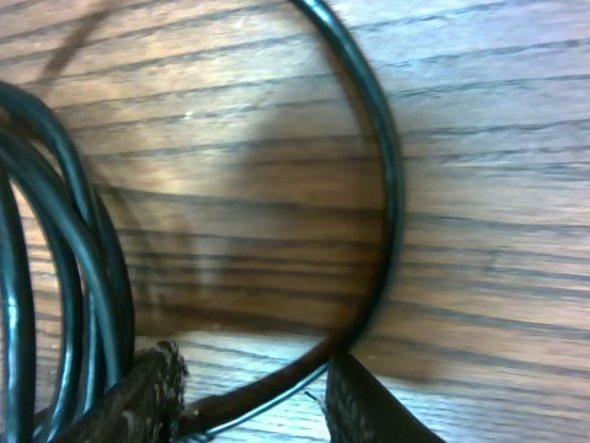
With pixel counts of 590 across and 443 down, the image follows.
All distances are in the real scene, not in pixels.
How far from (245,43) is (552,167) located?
7.3 centimetres

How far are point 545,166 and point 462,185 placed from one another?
0.054ft

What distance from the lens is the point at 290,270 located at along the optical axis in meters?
0.10

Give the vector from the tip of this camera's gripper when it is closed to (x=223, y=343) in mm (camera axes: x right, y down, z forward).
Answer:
(-11, -1, 13)

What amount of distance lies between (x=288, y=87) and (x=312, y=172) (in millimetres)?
21

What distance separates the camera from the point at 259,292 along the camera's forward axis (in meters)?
0.10

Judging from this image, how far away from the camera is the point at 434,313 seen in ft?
0.32

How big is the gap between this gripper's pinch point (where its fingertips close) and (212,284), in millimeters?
25

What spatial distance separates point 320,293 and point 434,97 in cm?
5.3

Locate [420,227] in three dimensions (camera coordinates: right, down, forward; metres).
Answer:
(0.029, 0.001, 0.095)

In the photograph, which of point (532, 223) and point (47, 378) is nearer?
point (532, 223)

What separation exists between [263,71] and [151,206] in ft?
0.15

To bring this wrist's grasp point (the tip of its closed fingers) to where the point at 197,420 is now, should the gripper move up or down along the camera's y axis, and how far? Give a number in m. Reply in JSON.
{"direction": "down", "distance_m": 0.022}

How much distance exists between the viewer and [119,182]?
0.10m

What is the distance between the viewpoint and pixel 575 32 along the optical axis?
0.278ft

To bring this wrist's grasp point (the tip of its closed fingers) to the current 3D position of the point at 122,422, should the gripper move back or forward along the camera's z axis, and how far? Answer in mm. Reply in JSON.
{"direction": "back", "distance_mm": 37}

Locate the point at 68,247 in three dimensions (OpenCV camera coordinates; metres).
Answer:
(-0.059, 0.007, 0.099)

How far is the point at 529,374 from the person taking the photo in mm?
97

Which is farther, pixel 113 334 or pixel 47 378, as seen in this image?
pixel 47 378

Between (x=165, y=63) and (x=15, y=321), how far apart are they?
0.07 m

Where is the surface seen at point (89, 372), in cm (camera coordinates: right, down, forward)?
(-5.1, 3.8, 9.5)

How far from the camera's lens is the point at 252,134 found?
9.7cm

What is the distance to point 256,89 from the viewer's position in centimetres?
9.5

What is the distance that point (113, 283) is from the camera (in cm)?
9.4
